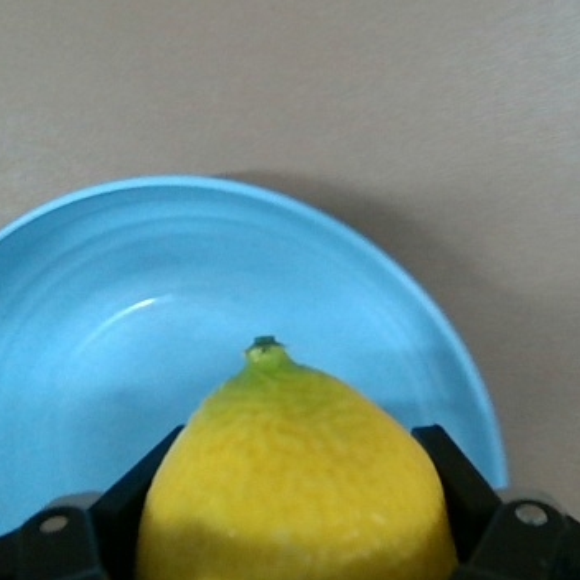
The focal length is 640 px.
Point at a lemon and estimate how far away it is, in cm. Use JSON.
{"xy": [292, 491], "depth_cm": 10.5}
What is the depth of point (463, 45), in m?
0.204
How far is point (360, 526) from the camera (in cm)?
10.2
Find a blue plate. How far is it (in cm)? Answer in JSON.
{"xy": [88, 327], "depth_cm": 21.4}
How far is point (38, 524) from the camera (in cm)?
10.4
